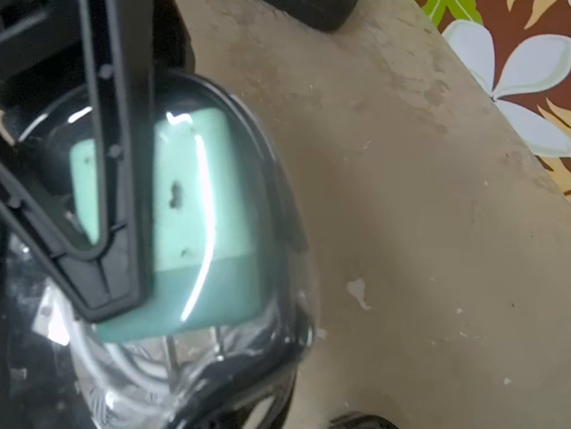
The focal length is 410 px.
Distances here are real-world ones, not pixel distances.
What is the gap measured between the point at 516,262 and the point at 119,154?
53.1cm

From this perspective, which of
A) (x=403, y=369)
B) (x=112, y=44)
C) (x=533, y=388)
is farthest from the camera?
(x=533, y=388)

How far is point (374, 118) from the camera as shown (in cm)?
54.0

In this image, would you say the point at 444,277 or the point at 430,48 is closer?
the point at 444,277

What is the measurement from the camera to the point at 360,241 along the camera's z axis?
46.8 cm

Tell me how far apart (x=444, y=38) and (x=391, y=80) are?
0.436ft

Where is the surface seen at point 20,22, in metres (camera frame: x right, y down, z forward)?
(-0.061, -0.041, 0.083)

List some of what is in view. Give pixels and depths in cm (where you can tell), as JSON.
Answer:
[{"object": "mint green plug", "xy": [193, 222], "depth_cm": 9.5}, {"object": "white cable", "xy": [123, 373]}]

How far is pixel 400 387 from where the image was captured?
1.391ft

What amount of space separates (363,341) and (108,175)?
0.38 m

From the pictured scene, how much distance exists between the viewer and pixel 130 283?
89 mm

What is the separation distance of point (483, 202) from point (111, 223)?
530 mm

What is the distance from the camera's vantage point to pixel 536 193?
1.903 feet

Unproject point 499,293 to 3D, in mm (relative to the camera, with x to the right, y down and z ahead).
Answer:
(223, 78, 504)

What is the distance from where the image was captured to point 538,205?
57.4cm

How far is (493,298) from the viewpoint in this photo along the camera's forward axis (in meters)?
0.50

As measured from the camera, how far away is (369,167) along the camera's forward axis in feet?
1.67

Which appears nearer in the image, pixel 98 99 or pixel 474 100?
pixel 98 99
